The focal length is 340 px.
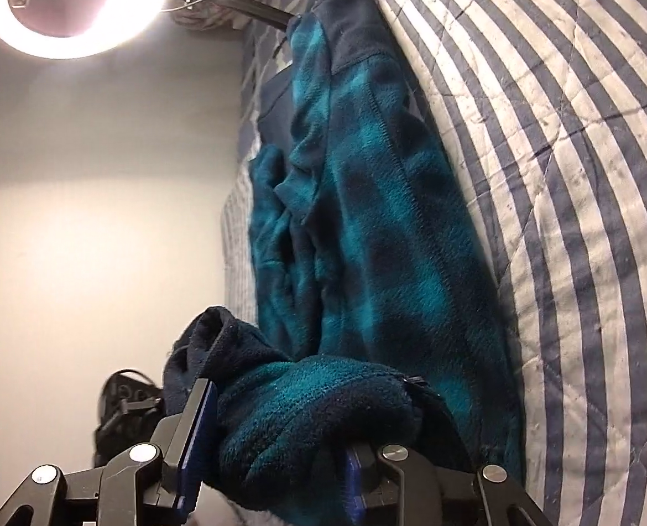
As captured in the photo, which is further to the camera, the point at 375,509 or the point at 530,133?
the point at 530,133

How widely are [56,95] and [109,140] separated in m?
0.23

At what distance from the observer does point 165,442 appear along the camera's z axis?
7.3 cm

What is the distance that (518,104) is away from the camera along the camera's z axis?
152 mm

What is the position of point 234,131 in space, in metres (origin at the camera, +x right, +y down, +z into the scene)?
(-0.210, -0.334, 0.790)

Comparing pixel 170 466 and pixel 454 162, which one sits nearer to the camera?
pixel 170 466

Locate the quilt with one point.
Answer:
(607, 209)

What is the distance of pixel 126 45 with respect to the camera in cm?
71.2

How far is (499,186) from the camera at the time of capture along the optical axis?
0.17 m

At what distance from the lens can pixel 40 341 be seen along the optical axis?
46.5cm

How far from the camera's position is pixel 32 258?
1.619 ft

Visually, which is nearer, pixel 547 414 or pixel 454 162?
pixel 547 414

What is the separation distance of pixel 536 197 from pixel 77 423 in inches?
28.48

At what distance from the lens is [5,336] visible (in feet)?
1.40

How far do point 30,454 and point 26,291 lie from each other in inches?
12.93

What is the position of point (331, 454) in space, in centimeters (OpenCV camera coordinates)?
(0.4, 5.2, 8.4)

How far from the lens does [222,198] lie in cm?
72.9

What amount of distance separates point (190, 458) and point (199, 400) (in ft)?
0.08
